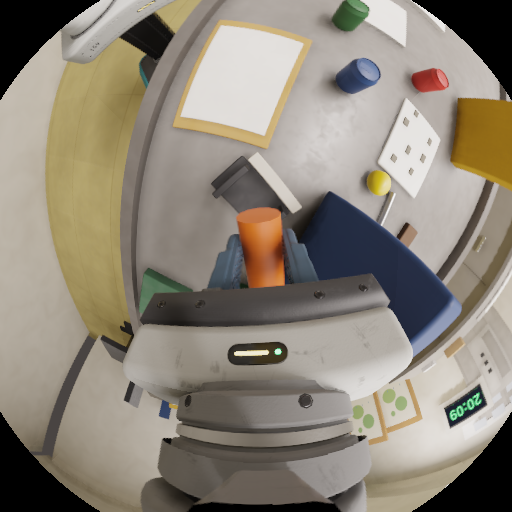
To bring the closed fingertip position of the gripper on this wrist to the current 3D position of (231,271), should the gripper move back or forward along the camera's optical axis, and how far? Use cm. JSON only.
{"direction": "back", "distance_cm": 5.0}

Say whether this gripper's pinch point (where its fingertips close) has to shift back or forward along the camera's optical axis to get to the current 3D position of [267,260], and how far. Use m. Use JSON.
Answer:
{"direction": "back", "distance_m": 0.019}

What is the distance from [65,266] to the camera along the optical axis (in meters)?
1.52

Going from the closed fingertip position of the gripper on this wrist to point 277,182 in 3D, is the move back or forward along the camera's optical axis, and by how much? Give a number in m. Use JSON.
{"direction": "forward", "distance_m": 0.133}

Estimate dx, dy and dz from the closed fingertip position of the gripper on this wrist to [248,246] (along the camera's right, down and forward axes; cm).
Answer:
(-1.1, 0.6, -2.3)

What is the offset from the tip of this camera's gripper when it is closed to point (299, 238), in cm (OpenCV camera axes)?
(10.0, -2.9, 26.5)

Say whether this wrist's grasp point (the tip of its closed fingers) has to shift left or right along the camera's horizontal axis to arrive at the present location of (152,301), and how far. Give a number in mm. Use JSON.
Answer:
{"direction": "left", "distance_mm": 56}

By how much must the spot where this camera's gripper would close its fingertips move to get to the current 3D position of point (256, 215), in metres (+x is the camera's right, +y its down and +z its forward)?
(-0.005, -0.018, -0.023)

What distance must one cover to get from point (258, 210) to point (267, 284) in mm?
65

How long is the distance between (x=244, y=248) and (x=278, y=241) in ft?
0.09

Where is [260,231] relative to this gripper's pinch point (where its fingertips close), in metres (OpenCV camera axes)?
(-0.002, -0.004, -0.033)

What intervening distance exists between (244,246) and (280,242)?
0.03 meters

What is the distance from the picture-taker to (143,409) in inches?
73.72

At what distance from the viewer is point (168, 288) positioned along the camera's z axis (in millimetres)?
480

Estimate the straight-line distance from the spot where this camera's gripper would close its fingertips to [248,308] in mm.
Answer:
101

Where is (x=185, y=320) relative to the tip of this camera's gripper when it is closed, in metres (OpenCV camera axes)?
(-0.034, 0.040, -0.097)

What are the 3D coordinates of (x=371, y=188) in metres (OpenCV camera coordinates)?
(0.250, -0.146, 0.316)

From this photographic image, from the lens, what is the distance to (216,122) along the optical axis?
0.28 metres

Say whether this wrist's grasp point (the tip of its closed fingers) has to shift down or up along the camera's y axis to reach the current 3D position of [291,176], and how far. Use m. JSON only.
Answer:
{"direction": "up", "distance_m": 0.153}

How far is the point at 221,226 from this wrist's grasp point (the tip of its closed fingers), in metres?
0.27
